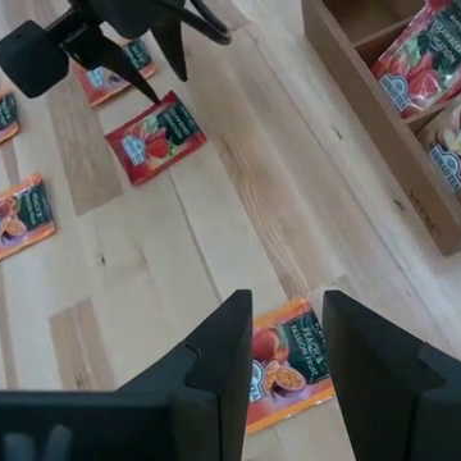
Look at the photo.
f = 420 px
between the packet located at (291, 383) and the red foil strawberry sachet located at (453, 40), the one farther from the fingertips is the red foil strawberry sachet.
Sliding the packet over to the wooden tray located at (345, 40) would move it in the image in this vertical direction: up.
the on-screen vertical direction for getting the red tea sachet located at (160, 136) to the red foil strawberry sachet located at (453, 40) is up
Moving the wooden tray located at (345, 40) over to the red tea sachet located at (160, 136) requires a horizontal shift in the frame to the left.
